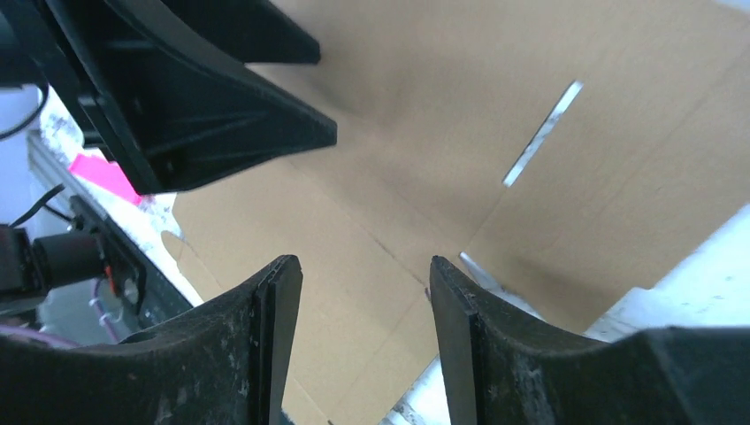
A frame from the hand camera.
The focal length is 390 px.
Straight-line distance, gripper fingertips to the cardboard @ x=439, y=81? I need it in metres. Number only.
0.096
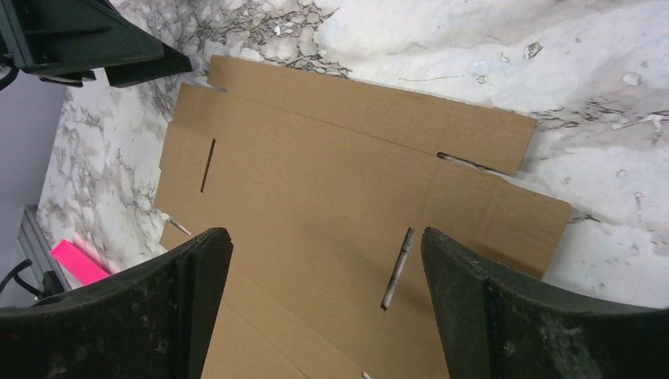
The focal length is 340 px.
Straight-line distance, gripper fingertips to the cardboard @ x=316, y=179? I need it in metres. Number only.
0.087
